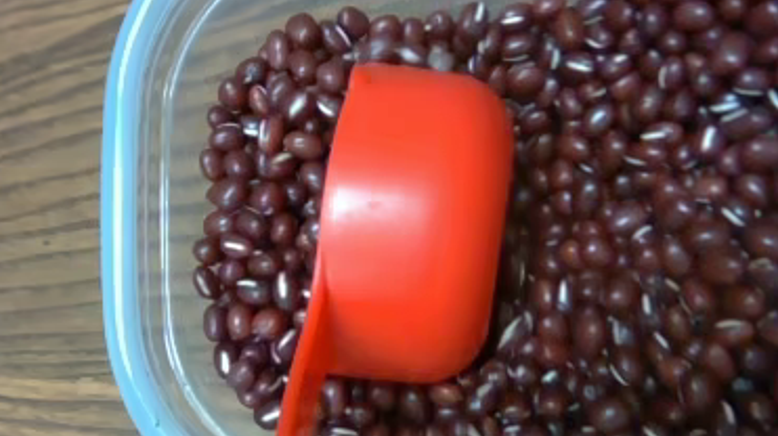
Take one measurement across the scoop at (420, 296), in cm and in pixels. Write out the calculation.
Physical span ≈ 3.2 cm
Opposite edges: (312, 276), (490, 310)
Span in pixels = √((490 - 312)² + (310 - 276)²) = 181 px
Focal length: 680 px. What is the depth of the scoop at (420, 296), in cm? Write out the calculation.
Depth = focal length × physical span / span in pixels = 680 × 3.2 / 181 = 12.0 cm
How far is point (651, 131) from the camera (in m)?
0.129
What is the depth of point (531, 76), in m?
0.135
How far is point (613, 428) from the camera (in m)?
0.126
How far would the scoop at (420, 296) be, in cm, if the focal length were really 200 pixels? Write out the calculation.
Depth = focal length × physical span / span in pixels = 200 × 3.2 / 181 = 3.5 cm
